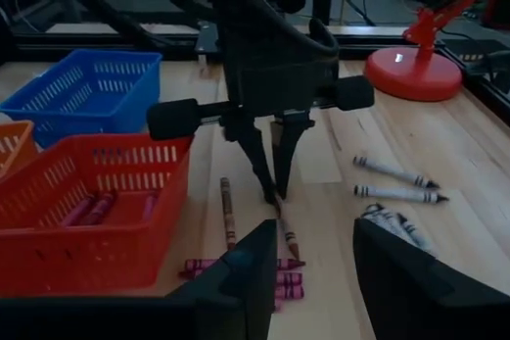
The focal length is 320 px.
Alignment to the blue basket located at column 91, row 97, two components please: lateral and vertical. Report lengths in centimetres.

Jog 26.8 cm to the left and 0.9 cm up.

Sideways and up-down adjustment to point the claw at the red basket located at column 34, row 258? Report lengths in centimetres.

16.6 cm to the left and 5.9 cm down should do it.

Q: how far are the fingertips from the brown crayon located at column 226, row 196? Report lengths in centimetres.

Looks like 20.4 cm.

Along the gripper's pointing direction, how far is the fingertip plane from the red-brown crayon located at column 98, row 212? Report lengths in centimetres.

I'd say 14.9 cm.

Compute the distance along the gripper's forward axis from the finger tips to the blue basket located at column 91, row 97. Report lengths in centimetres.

32.9 cm more.

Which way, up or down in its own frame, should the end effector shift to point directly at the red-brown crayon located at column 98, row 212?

In the gripper's frame, the vertical direction toward the red-brown crayon located at column 98, row 212 is down.

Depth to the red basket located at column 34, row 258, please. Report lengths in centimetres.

Approximately 19.4 cm.

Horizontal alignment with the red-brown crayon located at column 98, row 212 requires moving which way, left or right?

Left!

